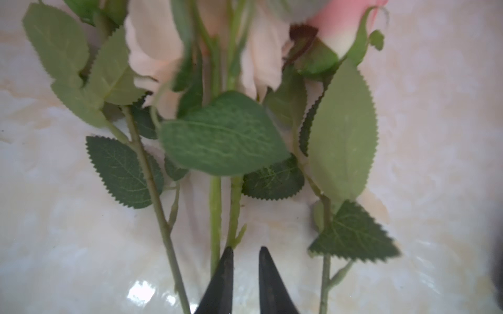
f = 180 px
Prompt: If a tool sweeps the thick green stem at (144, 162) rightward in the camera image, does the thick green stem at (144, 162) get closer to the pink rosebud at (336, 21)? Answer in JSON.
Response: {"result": "yes"}

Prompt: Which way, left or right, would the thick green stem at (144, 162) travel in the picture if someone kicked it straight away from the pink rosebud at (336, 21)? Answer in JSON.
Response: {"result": "left"}

